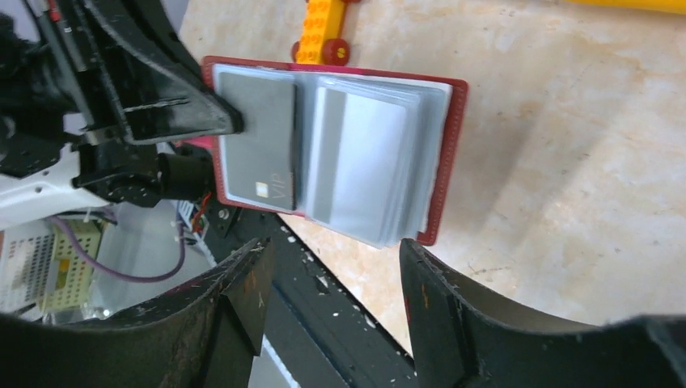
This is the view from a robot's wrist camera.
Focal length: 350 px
Estimate the grey credit card's position minus the fingertip point, component-wise along the camera axes x right, y down, z forward, in inches.

(-2.0, -1.8, 3.2)

